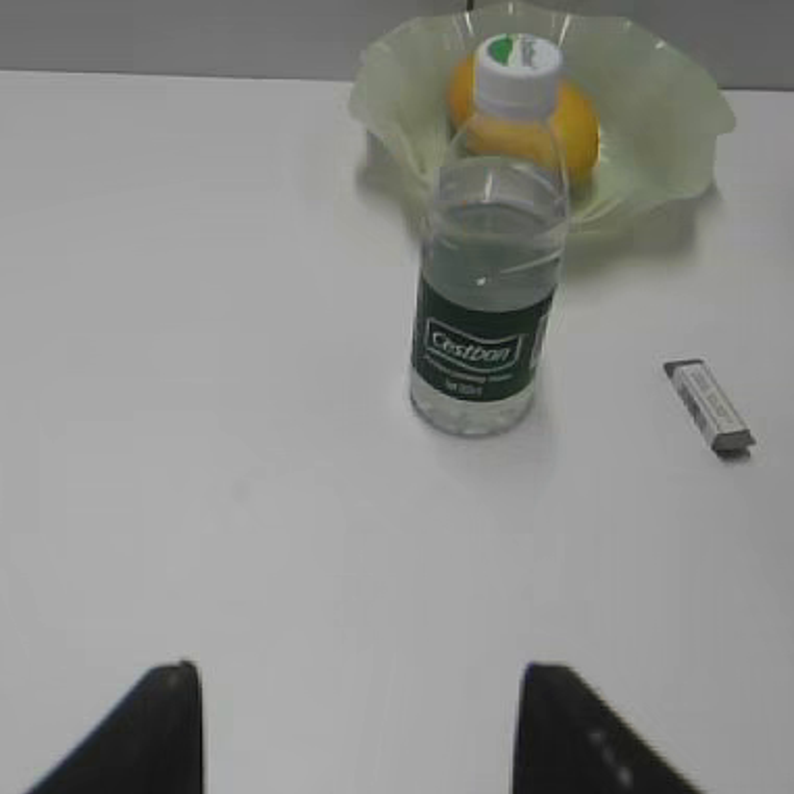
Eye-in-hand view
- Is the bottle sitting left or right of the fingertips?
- right
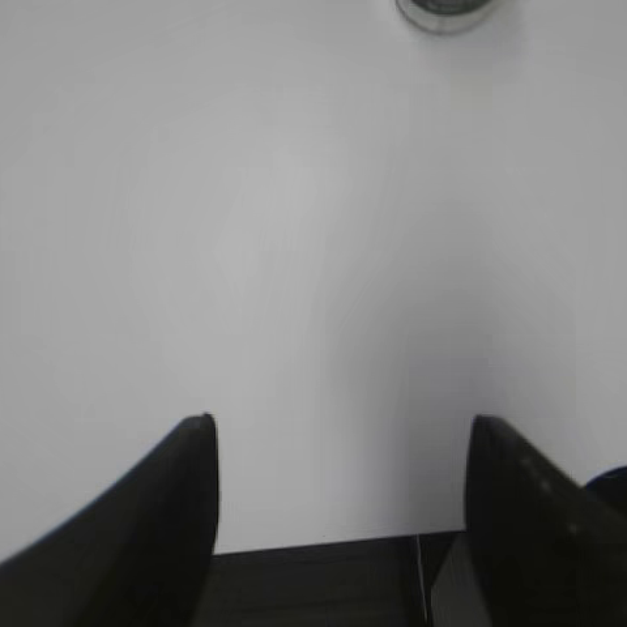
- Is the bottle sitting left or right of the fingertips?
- right
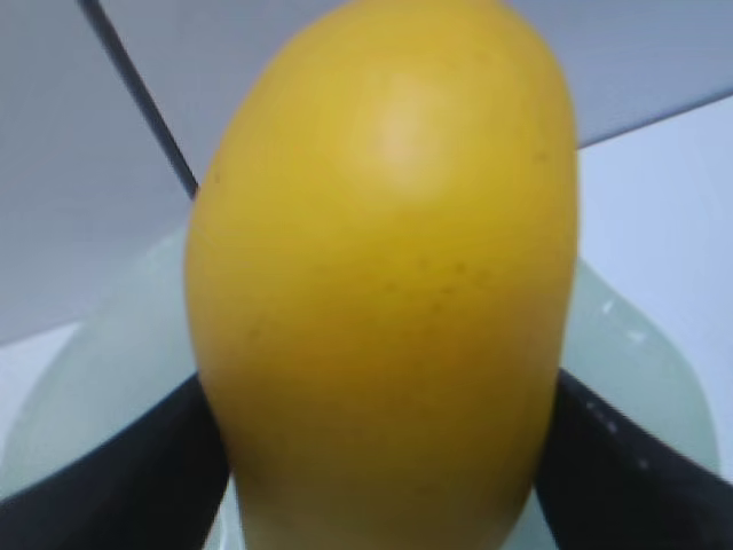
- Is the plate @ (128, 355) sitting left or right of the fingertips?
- left
